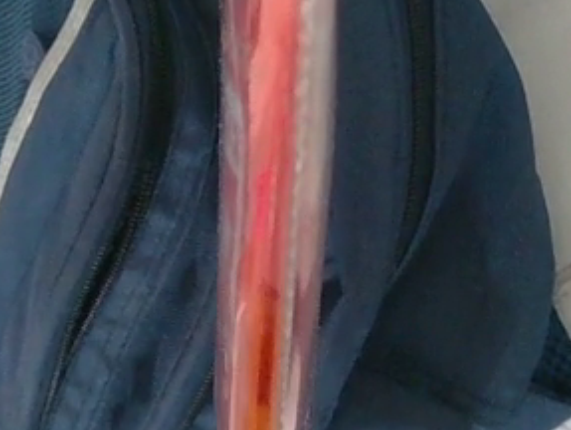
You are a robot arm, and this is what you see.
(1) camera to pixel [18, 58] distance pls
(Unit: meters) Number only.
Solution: 0.236
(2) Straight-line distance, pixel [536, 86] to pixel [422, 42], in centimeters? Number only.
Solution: 6.1
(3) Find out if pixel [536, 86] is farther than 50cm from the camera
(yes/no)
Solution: no
